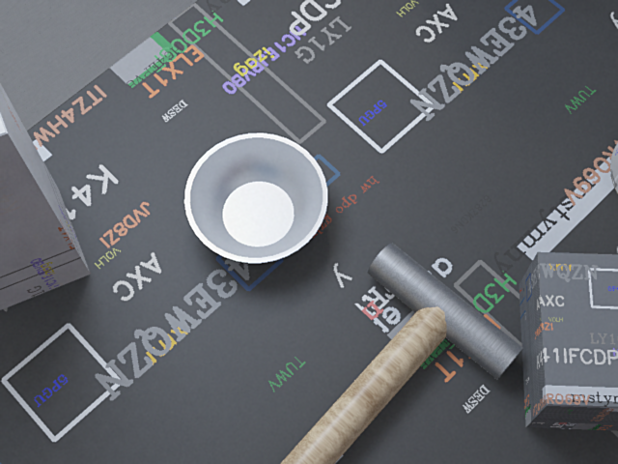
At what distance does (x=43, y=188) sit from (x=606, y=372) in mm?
350

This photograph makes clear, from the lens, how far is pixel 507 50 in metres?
0.739

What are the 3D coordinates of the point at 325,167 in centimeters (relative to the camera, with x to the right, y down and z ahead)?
(1.2, -4.6, 70.0)

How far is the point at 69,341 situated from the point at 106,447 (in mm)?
76

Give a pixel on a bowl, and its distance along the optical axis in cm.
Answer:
[256,198], 68.6 cm

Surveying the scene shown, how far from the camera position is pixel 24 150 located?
1.785 ft

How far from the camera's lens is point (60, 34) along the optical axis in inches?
66.94

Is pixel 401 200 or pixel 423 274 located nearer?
pixel 423 274

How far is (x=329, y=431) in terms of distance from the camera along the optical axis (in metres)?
0.600

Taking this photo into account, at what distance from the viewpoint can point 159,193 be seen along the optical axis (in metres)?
0.693

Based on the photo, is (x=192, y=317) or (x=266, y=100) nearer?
(x=192, y=317)

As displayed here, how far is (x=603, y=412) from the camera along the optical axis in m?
0.579

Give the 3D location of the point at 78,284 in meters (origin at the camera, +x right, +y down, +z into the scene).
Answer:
(-0.157, 0.036, 0.666)

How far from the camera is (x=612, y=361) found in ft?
1.902

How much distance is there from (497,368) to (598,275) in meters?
0.086

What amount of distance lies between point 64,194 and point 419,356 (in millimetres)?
276

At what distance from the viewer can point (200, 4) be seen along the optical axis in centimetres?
75.7
